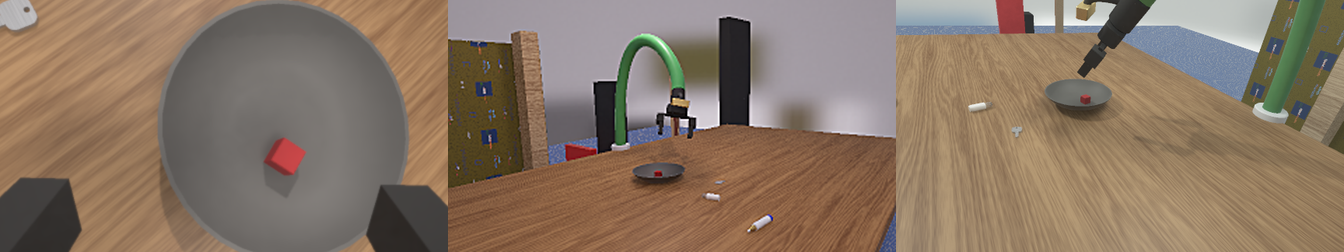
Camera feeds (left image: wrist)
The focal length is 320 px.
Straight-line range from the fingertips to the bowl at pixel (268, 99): 15.8 cm.
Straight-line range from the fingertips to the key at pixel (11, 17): 21.1 cm.
